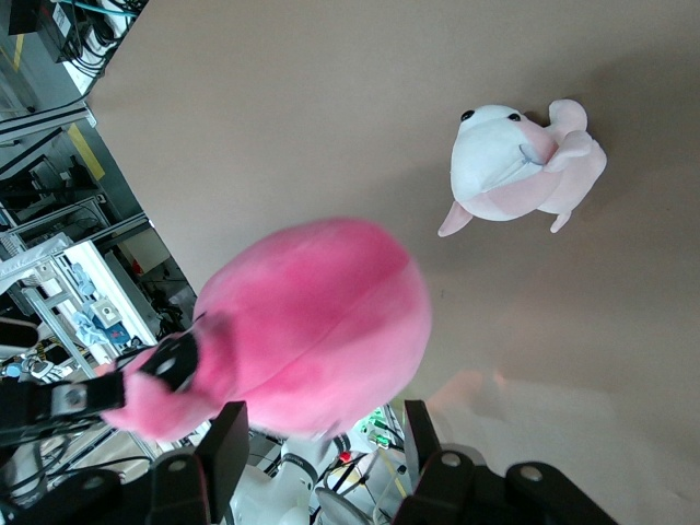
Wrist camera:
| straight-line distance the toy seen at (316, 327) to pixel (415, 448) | 218 mm |
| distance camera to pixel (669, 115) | 408 mm |
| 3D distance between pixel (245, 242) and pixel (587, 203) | 802 mm |
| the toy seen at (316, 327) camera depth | 338 mm |
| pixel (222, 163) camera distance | 961 mm |
